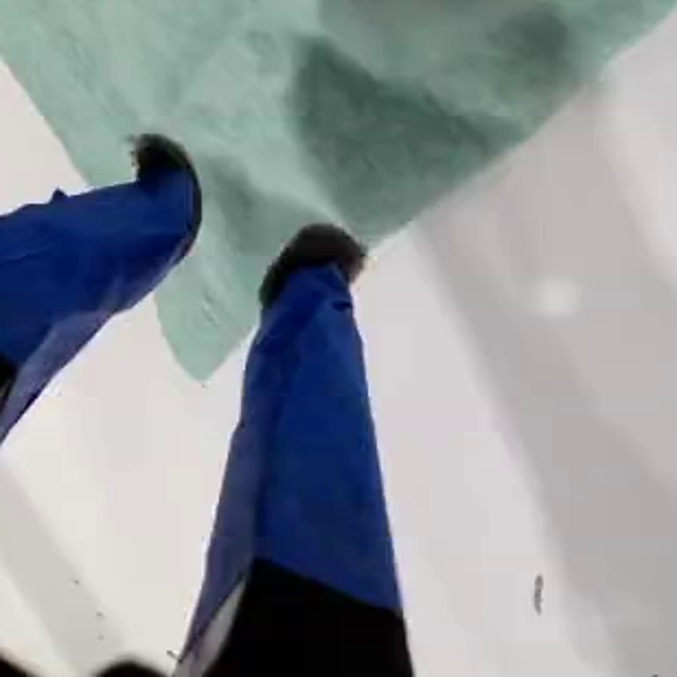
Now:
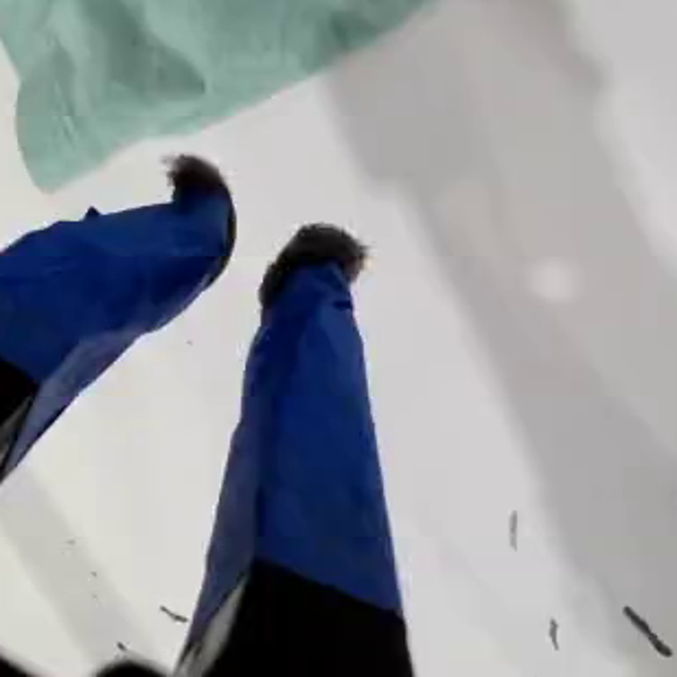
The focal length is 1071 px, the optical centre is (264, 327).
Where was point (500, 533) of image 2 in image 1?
[523, 597]
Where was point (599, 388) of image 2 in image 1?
[631, 454]
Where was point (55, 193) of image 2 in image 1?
hidden
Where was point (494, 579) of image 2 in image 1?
[515, 641]
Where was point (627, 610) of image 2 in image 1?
out of view
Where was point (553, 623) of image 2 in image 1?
out of view
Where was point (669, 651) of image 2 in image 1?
out of view
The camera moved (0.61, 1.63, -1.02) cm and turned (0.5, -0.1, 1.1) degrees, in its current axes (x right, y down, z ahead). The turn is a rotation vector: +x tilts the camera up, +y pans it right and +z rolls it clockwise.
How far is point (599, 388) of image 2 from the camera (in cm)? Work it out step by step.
Match in image 1: (631, 454)
Lens distortion: small
With the camera's turn undone = (631, 454) rotated by (-0.5, 0.1, -1.1) degrees = (636, 456)
Parallax in y = 456 − 388 = 68 px
Pixels from centre = 456 − 327 = 129 px
Depth = (focal length × move down − pixels from centre × move ahead) ÷ parallax = (1071 × 1.63 − 129 × (-1.02)) ÷ 68 = (1745.73 − (-131.58)) ÷ 68 = 1877.31 ÷ 68 = 27.6 cm
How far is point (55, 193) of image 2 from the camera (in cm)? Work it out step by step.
Match in image 1: hidden, so can't triangulate
Depth by eye ≈ 34.9 cm
